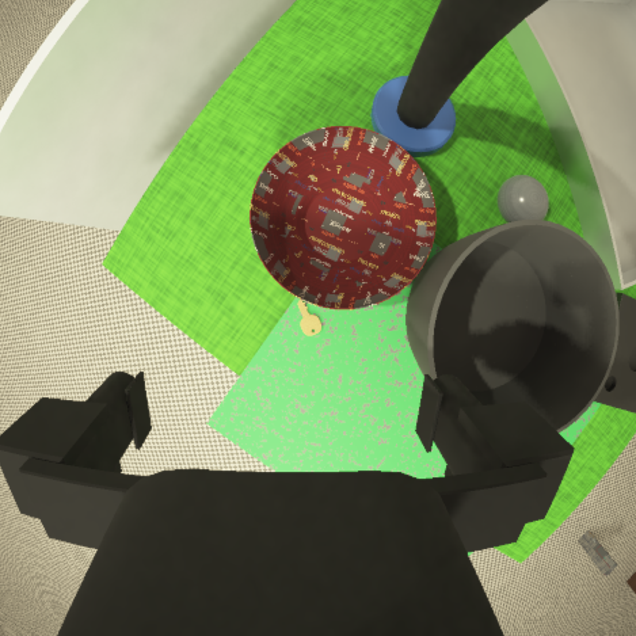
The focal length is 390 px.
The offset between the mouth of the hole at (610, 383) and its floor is 0.008 m.
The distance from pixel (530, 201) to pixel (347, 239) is 0.191 m.
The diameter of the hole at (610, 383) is 0.020 m.
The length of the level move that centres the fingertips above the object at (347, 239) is 0.095 m.
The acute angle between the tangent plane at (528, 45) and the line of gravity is 0 deg.
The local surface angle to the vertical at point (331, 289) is 33 deg.
